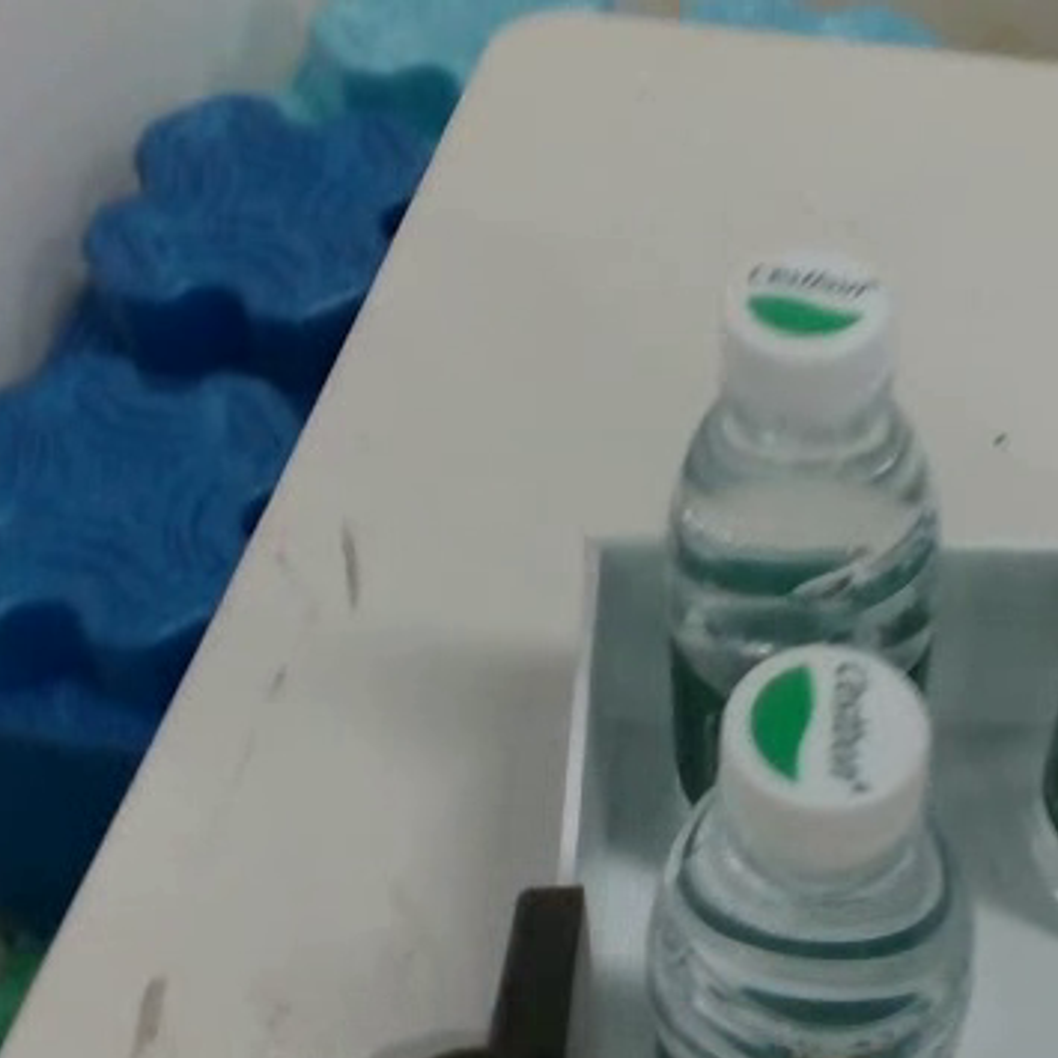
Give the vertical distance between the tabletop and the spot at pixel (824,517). It's 5.9 in up.
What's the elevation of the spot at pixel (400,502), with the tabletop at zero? Its height is 0.0 in.
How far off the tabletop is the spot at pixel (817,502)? Its height is 6.0 in.
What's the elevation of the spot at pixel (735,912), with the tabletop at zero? Its height is 6.1 in.
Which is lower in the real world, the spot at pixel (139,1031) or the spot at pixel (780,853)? The spot at pixel (139,1031) is lower.
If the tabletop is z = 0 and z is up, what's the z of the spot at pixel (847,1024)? It's 5.3 in up.
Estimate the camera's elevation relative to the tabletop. The camera is at 16.0 in.
